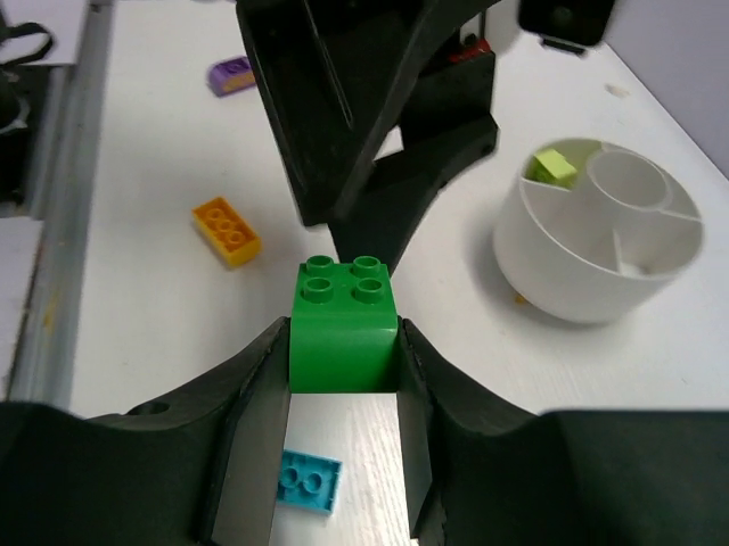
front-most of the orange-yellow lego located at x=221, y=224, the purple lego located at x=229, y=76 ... the orange-yellow lego
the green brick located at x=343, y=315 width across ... 3.1 centimetres
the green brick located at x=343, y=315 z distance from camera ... 13.4 centimetres
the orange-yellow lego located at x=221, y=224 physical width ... 3.5 centimetres
